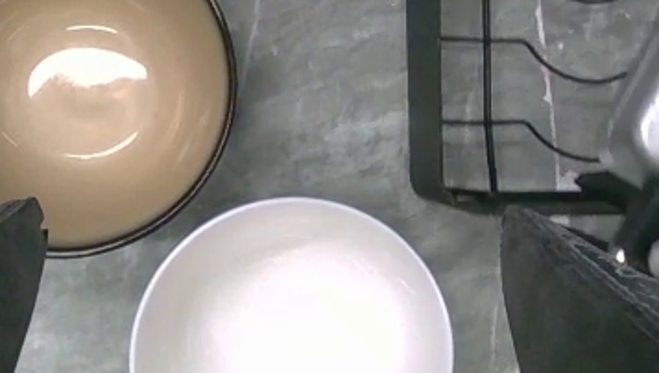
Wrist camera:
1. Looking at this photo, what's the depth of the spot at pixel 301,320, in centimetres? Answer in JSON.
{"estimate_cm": 35.1}
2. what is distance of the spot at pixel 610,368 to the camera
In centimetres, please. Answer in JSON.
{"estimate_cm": 10.0}
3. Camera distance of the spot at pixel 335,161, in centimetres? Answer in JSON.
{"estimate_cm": 35.9}
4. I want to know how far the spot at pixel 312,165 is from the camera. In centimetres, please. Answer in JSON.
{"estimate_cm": 35.7}
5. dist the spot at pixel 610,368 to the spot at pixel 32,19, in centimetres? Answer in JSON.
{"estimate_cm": 27.3}
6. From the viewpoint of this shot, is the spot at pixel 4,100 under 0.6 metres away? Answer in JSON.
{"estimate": true}
